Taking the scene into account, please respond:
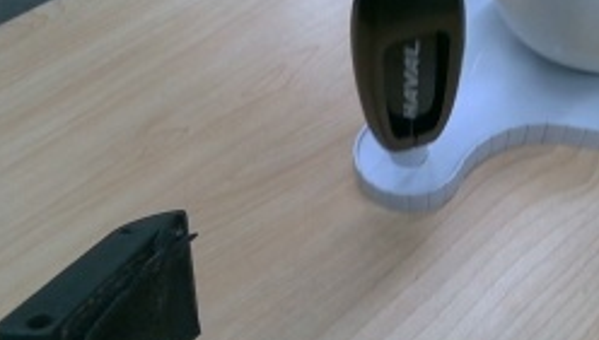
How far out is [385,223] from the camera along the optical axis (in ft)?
0.851

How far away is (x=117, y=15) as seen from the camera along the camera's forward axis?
1.310 feet

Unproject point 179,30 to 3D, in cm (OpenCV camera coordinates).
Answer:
(-8.0, -9.6, 37.9)

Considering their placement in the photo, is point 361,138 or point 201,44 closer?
point 361,138

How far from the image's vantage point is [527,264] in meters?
0.233

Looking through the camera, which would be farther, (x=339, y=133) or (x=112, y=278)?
(x=339, y=133)

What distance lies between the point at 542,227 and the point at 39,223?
10.31 inches

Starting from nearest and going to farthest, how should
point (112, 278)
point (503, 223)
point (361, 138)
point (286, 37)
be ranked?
point (112, 278) → point (503, 223) → point (361, 138) → point (286, 37)

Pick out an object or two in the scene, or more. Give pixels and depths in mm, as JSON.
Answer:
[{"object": "black key fob", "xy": [406, 59], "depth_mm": 189}]

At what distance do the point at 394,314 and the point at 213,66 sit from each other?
8.00 inches

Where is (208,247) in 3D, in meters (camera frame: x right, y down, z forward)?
(-0.044, 0.039, 0.269)

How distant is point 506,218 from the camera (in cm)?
24.9

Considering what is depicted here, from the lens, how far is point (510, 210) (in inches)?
9.87

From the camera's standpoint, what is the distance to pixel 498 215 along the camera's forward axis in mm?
251

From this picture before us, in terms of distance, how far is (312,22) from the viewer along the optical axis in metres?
0.362

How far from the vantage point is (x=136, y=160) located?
1.025 ft

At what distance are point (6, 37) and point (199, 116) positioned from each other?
0.178 metres

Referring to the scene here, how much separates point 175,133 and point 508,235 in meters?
0.196
